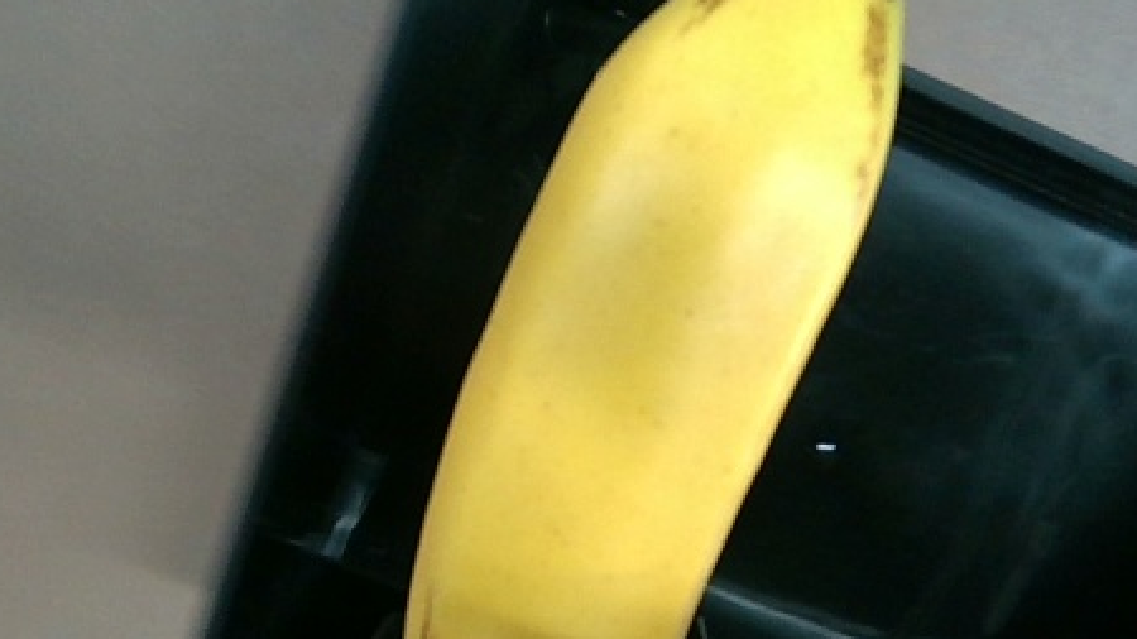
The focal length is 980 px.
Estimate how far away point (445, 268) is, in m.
0.32
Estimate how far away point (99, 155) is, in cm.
32.1
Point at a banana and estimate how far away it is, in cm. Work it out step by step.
Position in the image: (620, 448)
Endpoints: (472, 360), (762, 458)
Span in pixels = √((762 - 472)² + (458 - 360)²) = 306 px
True span ≈ 3.7 cm
Distance = focal length × true span / span in pixels = 980 × 3.7 / 306 = 11.8 cm
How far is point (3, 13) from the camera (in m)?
0.31
